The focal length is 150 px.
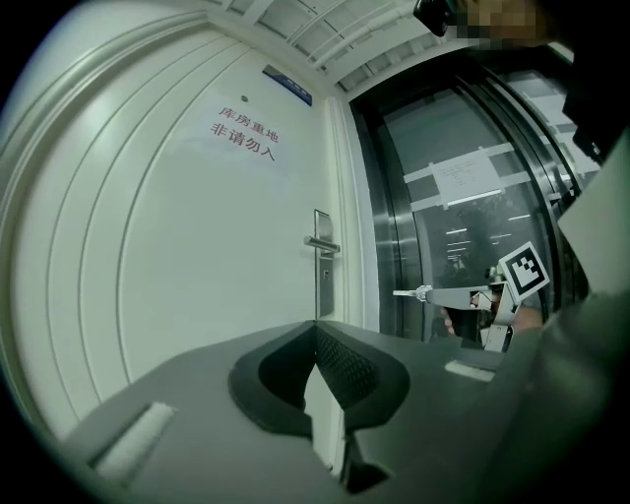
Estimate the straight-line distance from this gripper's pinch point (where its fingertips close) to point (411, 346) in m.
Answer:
0.06

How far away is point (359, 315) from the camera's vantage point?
475 mm

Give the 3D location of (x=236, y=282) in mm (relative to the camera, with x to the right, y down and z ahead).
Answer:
(-159, 66, 274)

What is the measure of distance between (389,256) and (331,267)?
35.4 cm

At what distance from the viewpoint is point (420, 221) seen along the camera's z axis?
68.0cm

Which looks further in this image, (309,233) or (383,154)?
(383,154)

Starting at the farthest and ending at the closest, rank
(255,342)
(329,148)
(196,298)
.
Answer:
(329,148), (196,298), (255,342)

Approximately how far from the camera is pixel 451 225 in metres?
0.57

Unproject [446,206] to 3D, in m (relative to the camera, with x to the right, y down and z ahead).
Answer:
(0.653, -0.217, 0.586)

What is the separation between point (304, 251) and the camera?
0.41 m

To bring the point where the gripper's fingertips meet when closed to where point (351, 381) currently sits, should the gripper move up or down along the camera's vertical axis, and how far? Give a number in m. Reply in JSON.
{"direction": "down", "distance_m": 0.019}

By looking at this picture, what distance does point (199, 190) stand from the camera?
9.38 inches

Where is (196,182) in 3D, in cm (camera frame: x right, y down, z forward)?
(-23.8, -13.4, 23.4)

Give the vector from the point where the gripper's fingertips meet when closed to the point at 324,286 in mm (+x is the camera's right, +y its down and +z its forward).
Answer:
(18, 59, 325)

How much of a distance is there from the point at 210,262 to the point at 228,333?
143 mm

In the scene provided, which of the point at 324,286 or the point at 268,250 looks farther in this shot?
the point at 324,286

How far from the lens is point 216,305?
238mm

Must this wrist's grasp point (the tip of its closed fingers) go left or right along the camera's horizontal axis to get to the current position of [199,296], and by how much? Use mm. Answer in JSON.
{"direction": "left", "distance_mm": 217}

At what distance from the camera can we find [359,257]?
52.2 centimetres

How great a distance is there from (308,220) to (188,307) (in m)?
0.36

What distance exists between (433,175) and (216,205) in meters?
0.97

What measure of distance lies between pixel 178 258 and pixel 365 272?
0.54 metres

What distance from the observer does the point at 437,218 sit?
2.026 feet

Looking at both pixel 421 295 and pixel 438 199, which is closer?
pixel 421 295

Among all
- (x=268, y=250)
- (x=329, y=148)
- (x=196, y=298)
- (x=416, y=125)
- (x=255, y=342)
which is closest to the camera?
(x=255, y=342)

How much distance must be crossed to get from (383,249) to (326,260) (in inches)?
14.69

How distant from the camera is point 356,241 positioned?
0.53 meters
